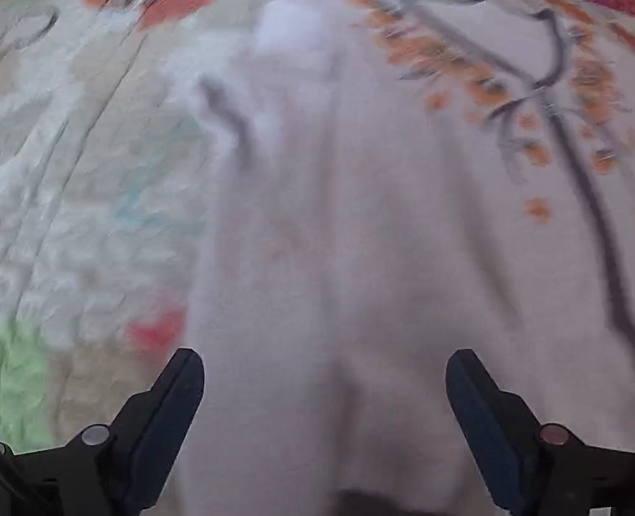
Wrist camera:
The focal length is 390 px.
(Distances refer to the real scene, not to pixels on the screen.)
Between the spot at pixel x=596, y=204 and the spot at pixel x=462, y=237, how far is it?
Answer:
Estimated: 97 mm.
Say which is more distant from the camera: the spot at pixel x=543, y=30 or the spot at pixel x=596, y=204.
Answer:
That would be the spot at pixel x=543, y=30.
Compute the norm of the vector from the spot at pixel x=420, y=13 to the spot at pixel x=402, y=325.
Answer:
approx 286 mm
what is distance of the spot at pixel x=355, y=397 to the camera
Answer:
148 mm, roughly.
